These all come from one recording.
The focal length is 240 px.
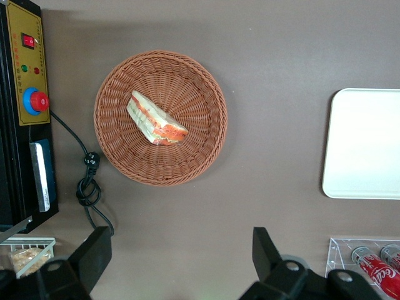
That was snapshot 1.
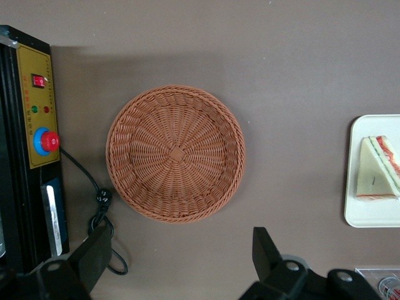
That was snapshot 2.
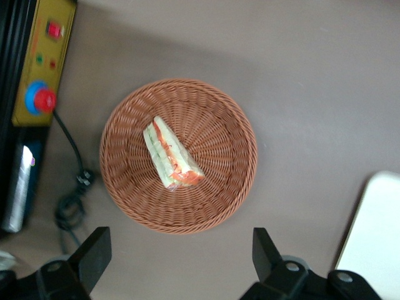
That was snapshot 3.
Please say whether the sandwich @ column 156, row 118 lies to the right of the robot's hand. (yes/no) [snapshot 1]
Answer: No.
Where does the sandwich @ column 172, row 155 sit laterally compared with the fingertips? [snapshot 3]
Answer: 3.3 centimetres left.
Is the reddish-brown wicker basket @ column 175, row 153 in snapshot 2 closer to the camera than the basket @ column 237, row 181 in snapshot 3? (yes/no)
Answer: No.
